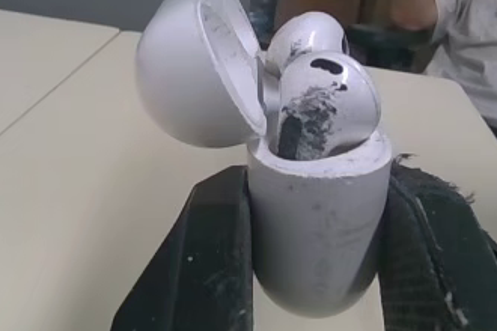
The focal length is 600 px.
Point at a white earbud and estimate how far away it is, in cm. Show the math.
Position in the image: (329, 95)
Endpoints: (280, 103), (380, 111)
Size in pixels = √((380 - 280)² + (111 - 103)²) = 100 px
Actual size ≈ 1.4 cm
Distance = focal length · actual size / size in pixels = 600 · 1.4 / 100 = 8.4 cm
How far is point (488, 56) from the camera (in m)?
1.012
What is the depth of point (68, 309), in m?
0.255
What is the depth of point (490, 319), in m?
0.061
